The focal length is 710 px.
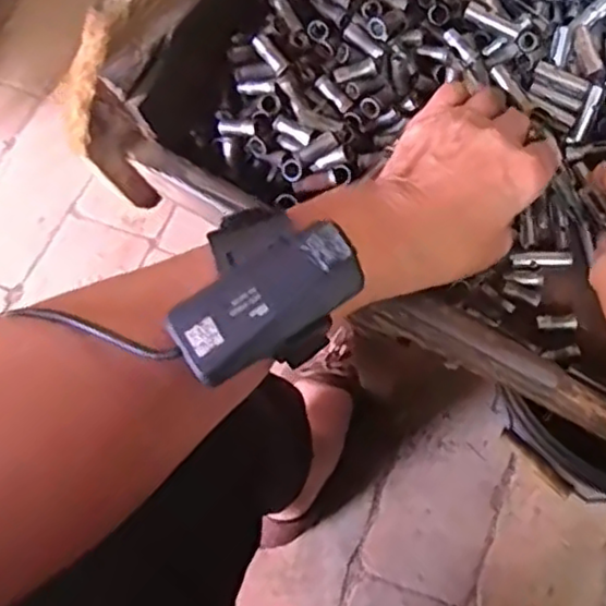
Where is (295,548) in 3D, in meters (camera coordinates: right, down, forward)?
(0.002, 0.243, 0.784)

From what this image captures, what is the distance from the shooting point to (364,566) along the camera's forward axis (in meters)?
0.757

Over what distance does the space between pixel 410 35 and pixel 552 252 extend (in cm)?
15.9

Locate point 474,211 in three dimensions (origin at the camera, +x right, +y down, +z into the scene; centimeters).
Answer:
(8.4, -4.4, 33.5)

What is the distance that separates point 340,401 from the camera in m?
0.735

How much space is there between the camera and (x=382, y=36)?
39.9cm

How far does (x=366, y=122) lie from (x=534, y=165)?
114 mm

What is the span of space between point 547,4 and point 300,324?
12.34 inches

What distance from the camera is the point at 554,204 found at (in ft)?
1.368

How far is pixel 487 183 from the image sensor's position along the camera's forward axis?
334mm

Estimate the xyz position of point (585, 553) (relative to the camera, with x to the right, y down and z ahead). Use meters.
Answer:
(0.286, 0.250, 0.713)

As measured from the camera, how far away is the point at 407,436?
77.1cm

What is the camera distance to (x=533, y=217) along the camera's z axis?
1.377ft

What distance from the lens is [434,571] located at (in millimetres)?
742

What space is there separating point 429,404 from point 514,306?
0.367 meters

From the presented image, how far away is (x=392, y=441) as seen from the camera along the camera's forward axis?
767mm

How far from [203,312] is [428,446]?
1.792 feet

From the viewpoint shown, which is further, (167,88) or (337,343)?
(337,343)

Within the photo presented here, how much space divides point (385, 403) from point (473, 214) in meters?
0.439
